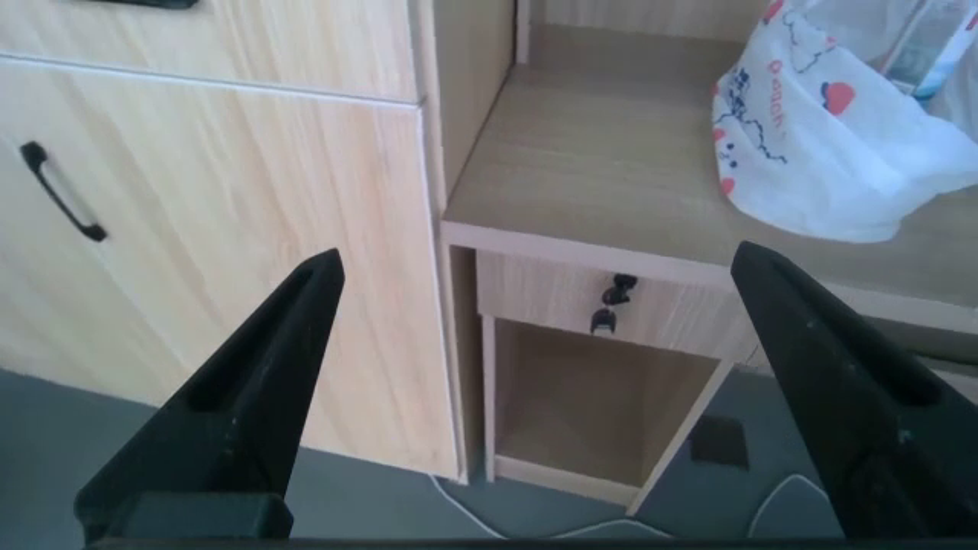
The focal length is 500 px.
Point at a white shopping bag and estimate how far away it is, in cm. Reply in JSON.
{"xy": [836, 158], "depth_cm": 39.5}
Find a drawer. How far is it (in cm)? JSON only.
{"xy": [327, 46], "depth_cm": 37.0}
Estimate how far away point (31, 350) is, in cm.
106.8
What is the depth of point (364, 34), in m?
0.356
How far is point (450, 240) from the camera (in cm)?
48.7
